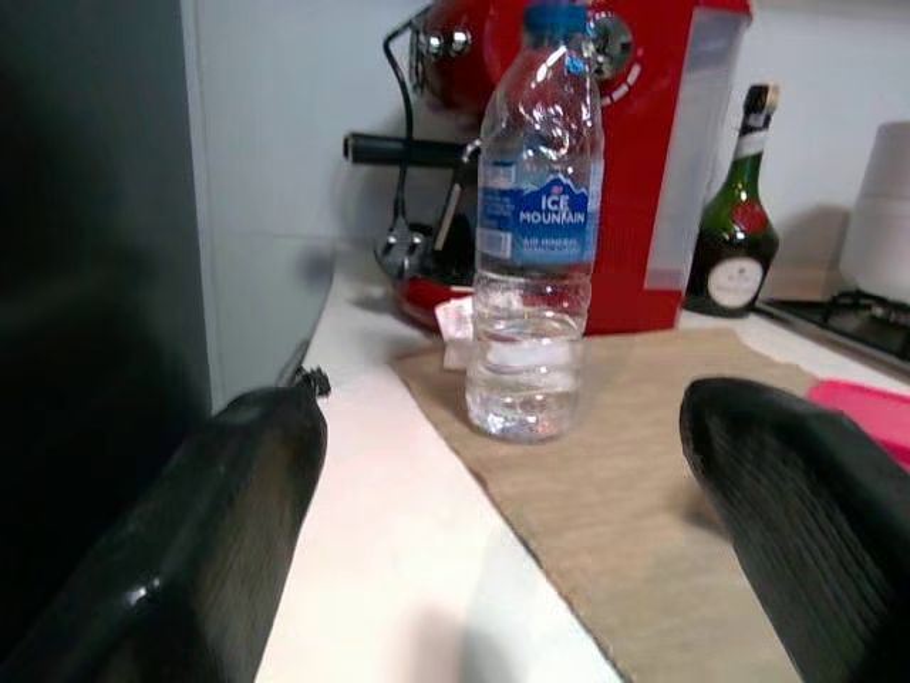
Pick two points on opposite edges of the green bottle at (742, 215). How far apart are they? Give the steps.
Real size ≈ 24.1 cm
Endpoints: (722, 316), (770, 84)
Apparent size = √((770 − 722)² + (316 − 84)²) = 237 px
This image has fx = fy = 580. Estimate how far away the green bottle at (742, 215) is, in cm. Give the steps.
Depth = focal length × real size / apparent size = 580 × 24.1 / 237 = 59.0 cm
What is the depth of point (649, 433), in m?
0.333
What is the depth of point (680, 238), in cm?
48.9
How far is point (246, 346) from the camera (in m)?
0.694
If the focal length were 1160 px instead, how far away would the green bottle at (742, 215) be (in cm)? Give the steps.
Depth = focal length × real size / apparent size = 1160 × 24.1 / 237 = 118.0 cm
